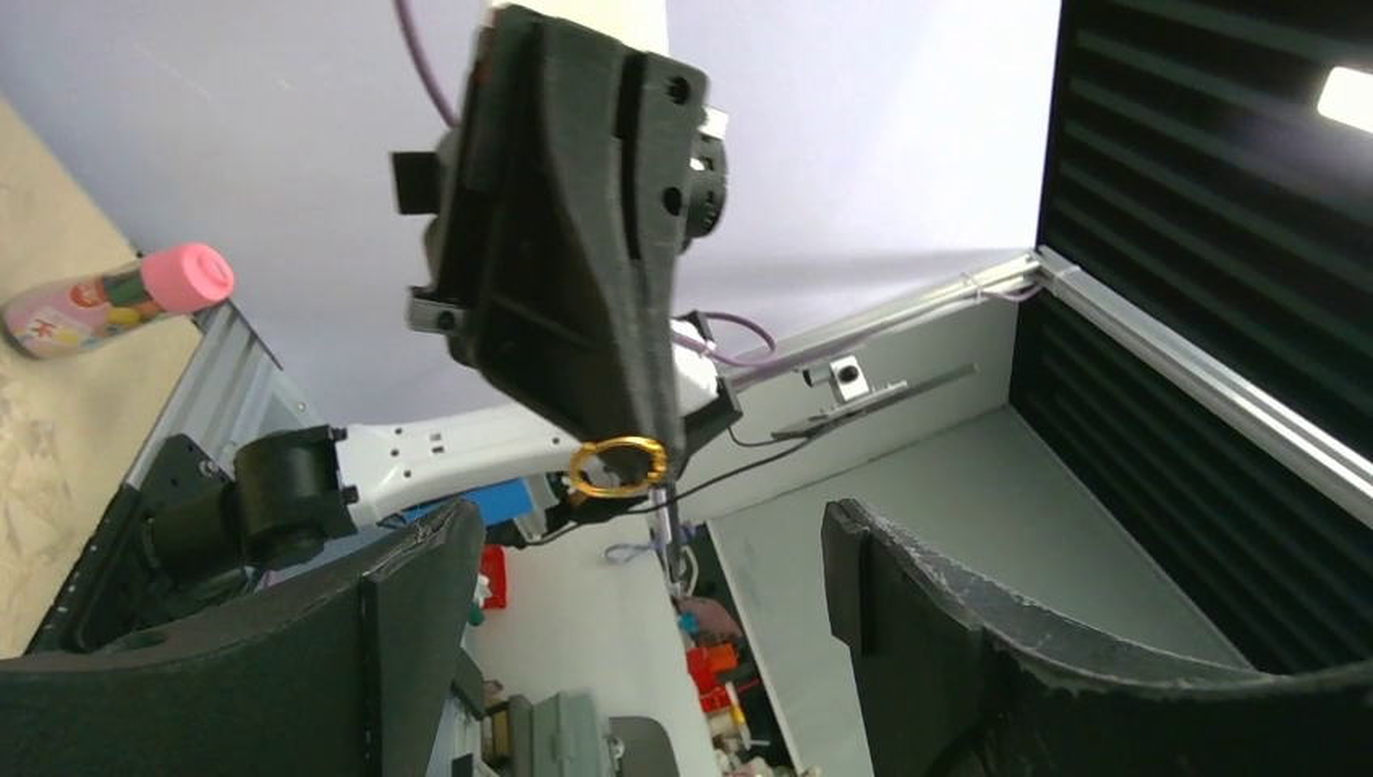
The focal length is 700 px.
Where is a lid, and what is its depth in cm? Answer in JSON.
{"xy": [188, 274], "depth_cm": 45.2}
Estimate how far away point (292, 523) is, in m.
0.460
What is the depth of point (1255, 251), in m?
2.076
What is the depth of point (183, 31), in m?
0.560
